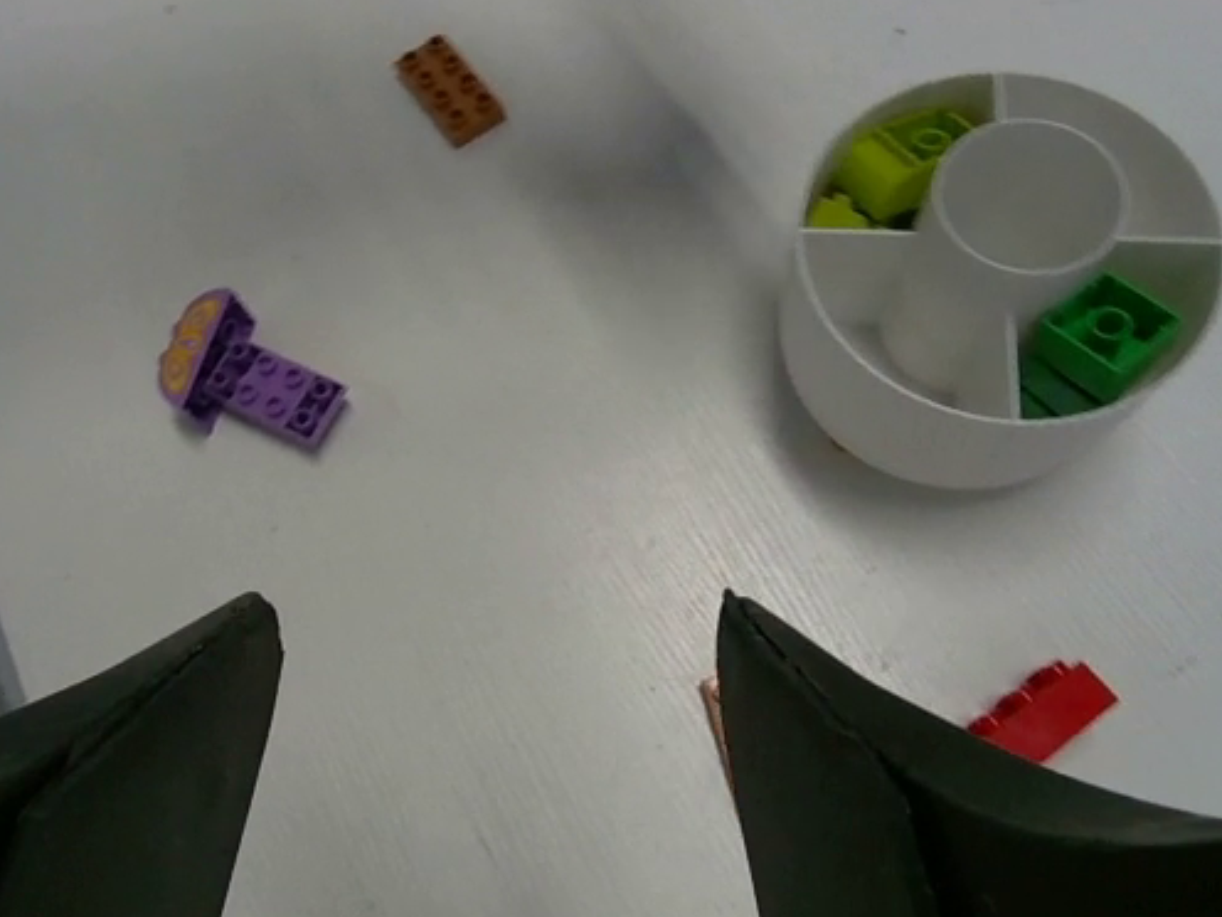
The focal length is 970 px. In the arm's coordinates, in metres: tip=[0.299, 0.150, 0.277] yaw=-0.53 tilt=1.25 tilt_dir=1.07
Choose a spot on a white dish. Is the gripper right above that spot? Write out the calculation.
White dish: pixel (907, 425)
Spot straight below the gripper: (583, 781)
Offset right in the picture ≈ 0.123 m
Offset up in the picture ≈ 0.117 m
Picture right, in the arm's axes = (cos(yaw), sin(yaw)) = (cos(-0.53), sin(-0.53)) = (0.863, -0.506)
Picture up, in the arm's axes = (-sin(yaw), cos(yaw)) = (0.506, 0.863)
Move = offset right * picture right + offset up * picture up = 0.123 * (0.863, -0.506) + 0.117 * (0.506, 0.863) = (0.165, 0.039) m
New position = tip + move = (0.299, 0.150) + (0.165, 0.039) = (0.464, 0.189) m
Length of the move = sqrt(0.165^2 + 0.039^2) = 0.170 m
Lined up (within 0.02 m)? 0.170 >= 0.02, so no
